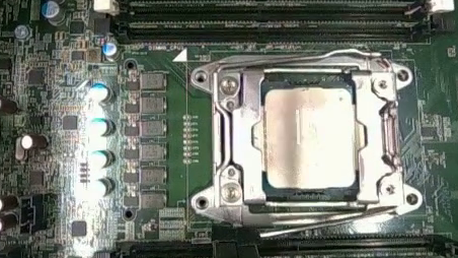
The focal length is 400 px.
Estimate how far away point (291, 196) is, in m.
0.179
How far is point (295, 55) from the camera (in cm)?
18.8
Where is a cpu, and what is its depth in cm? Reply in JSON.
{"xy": [309, 136], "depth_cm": 17.7}
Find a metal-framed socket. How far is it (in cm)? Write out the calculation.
Location: (228, 136)
Edge pixels: (298, 56), (308, 229)
Size in pixels = √((308 - 298)² + (229 - 56)²) = 173 px
Actual size ≈ 7.8 cm
Distance from the camera = focal length · actual size / size in pixels = 400 · 7.8 / 173 = 18.0 cm
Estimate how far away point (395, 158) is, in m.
0.179
